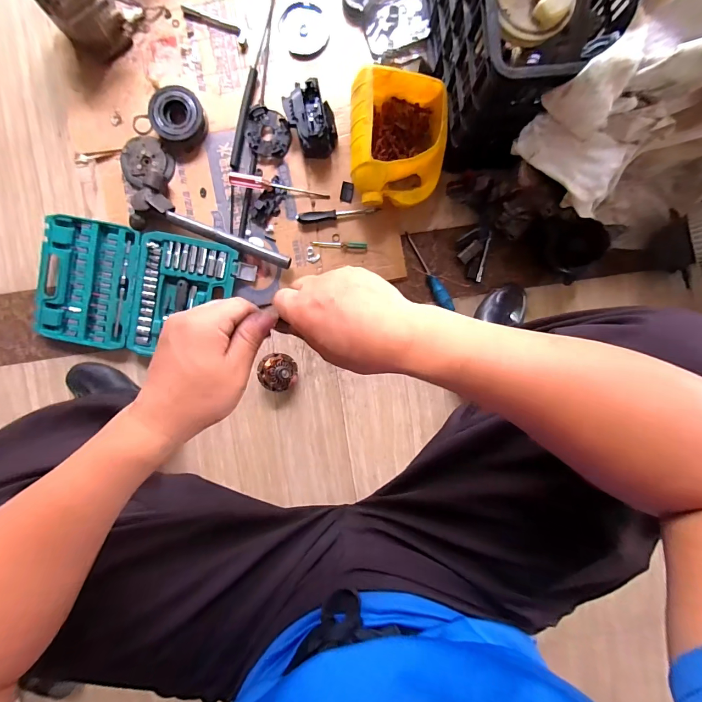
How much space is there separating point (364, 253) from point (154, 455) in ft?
1.94

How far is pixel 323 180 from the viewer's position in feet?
2.37

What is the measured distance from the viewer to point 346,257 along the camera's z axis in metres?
0.73

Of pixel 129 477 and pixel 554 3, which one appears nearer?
pixel 129 477

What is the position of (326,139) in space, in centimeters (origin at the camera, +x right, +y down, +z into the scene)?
(-4.8, -41.4, 68.1)

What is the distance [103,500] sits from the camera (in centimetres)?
24.7

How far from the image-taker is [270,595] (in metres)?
0.40

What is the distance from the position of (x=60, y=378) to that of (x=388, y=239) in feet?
2.54

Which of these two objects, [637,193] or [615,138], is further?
[637,193]

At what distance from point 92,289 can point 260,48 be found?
60.8 cm

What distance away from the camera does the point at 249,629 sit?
1.252 ft

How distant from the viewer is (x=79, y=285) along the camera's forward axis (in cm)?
72.1

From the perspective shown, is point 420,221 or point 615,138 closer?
point 615,138

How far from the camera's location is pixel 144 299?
714 mm

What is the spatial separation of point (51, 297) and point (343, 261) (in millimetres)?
607

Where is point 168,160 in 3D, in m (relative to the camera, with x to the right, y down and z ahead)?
(-0.378, -0.395, 0.722)

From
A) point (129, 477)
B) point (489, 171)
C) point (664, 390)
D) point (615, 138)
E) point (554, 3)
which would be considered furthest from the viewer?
point (489, 171)

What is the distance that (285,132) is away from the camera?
711 mm

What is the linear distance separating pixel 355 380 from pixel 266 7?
0.80 metres

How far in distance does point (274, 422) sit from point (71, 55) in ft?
2.88

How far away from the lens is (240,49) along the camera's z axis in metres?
0.72

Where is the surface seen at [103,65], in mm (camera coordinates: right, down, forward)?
(-516, -596, 724)

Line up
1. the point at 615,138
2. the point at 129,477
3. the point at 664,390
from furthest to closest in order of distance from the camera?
the point at 615,138 → the point at 129,477 → the point at 664,390
